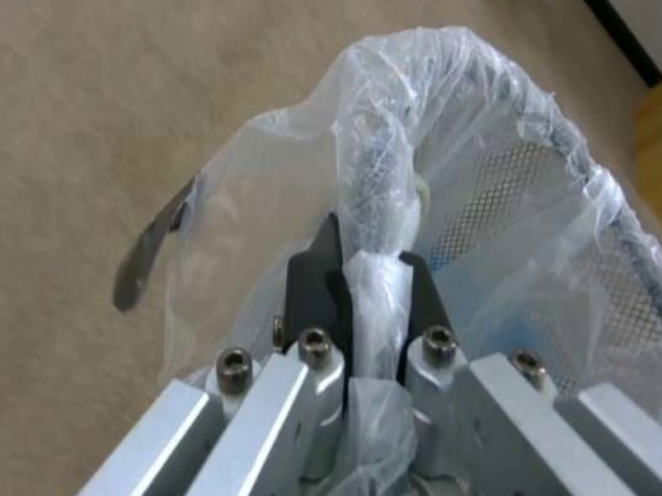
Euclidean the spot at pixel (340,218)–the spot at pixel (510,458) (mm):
69
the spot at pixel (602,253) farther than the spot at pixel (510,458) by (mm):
126
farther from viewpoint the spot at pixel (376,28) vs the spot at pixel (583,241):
spot at pixel (376,28)
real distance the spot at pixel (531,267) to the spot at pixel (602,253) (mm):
31
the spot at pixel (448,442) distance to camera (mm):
93
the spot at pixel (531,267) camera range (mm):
213
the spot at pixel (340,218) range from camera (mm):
125
